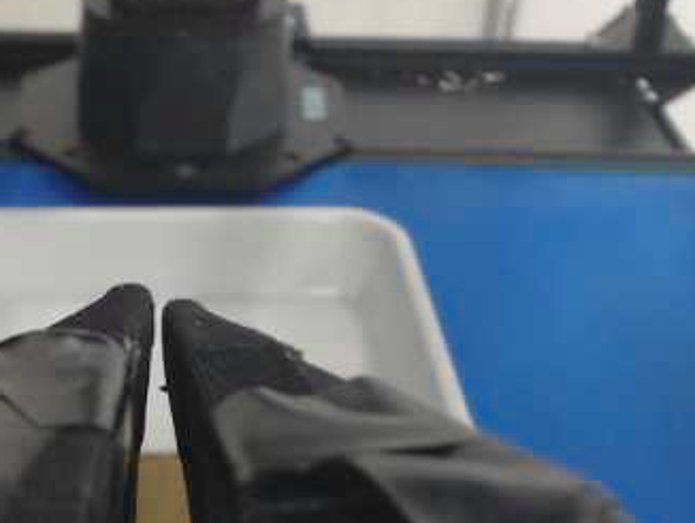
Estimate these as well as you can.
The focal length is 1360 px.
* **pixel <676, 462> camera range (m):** 0.592
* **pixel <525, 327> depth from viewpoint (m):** 0.668
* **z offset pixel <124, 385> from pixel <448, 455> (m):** 0.022
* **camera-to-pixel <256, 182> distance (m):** 0.741
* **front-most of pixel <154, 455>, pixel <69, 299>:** pixel <154, 455>
